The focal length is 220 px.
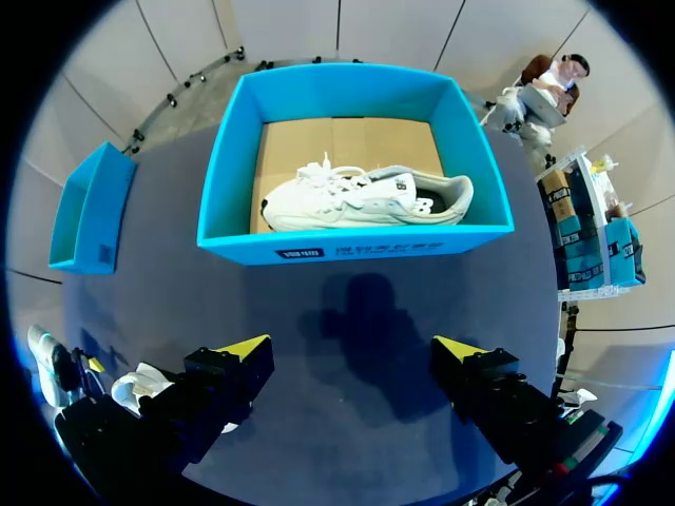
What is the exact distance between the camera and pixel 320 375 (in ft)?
1.019

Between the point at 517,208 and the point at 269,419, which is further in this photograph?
the point at 517,208

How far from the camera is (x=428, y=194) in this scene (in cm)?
31.6

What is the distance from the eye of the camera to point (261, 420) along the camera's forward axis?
0.938 feet

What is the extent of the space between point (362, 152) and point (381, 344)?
0.333 m

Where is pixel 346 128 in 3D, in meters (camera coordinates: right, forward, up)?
(-0.012, 0.382, 0.257)

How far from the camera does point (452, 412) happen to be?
0.309m

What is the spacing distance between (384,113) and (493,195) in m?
0.276

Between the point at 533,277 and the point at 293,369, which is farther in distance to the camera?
the point at 533,277

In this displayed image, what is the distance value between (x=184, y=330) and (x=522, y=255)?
0.685 meters

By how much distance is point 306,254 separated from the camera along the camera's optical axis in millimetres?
280

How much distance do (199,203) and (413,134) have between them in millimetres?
446

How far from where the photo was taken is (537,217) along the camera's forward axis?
15.62 inches

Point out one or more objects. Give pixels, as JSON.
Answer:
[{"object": "teal cardboard shoebox", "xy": [348, 250]}]

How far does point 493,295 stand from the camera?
1.158 ft

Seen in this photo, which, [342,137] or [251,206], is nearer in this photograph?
[251,206]

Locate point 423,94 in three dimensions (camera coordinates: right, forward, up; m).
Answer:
(0.134, 0.319, 0.311)

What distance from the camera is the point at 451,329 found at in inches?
13.28
